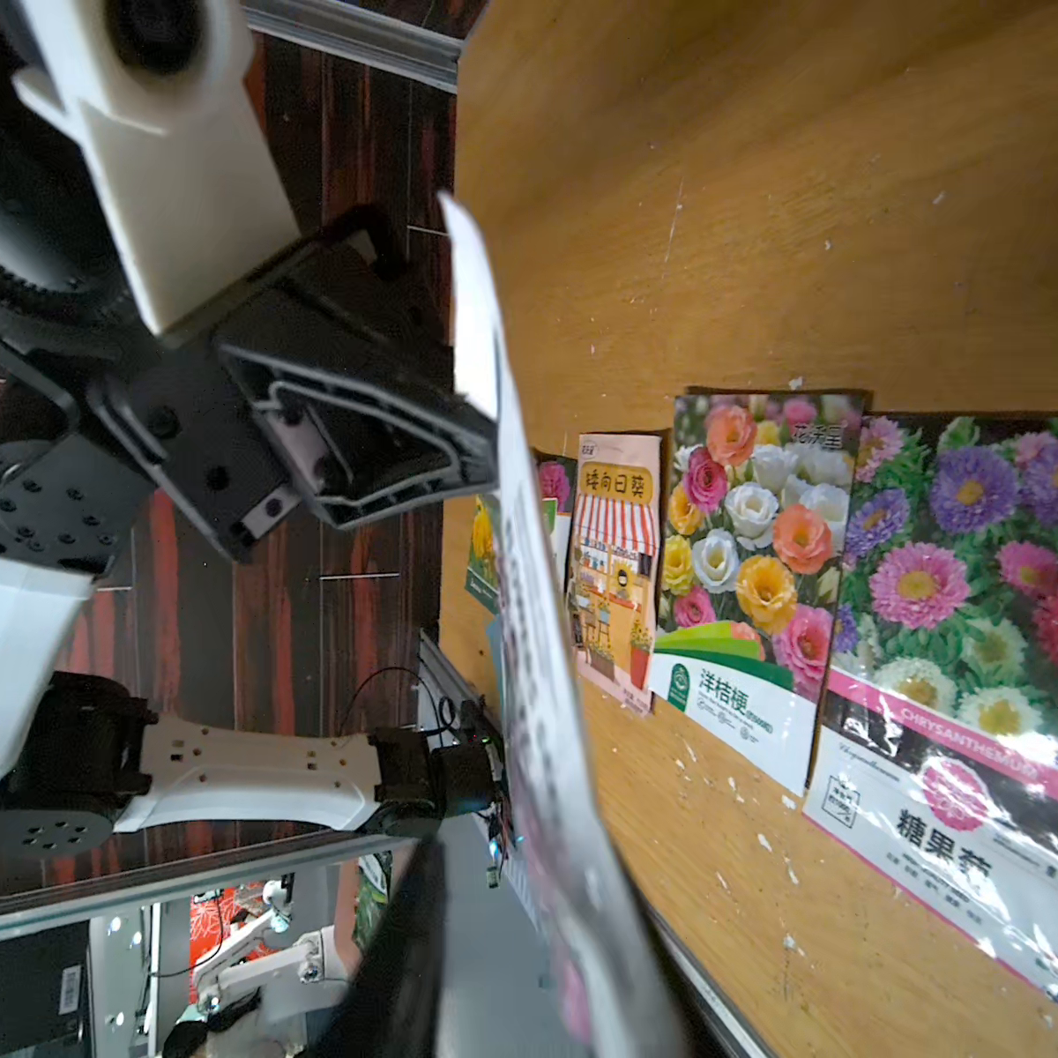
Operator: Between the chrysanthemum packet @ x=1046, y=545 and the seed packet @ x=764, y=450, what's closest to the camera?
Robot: The chrysanthemum packet.
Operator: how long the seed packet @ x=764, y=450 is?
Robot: Approx. 17.3 centimeters.
